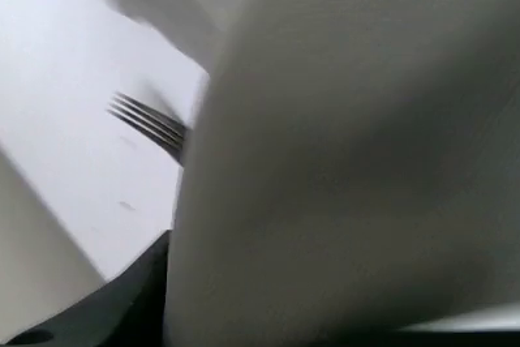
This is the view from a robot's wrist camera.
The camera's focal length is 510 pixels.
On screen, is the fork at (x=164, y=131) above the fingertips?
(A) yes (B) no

(A) yes

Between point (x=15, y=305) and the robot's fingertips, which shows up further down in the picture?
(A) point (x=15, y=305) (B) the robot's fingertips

(A) point (x=15, y=305)

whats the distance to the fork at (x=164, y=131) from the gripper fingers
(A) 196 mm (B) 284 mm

(A) 196 mm

